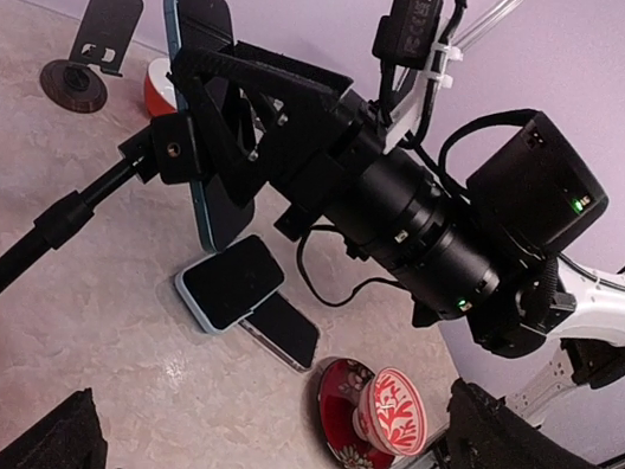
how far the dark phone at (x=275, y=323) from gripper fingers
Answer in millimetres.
386 mm
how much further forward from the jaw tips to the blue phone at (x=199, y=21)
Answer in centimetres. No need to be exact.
17 cm
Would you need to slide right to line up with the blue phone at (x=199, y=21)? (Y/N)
N
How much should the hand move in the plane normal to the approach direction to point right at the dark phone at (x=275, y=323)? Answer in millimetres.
6 mm right, 238 mm down
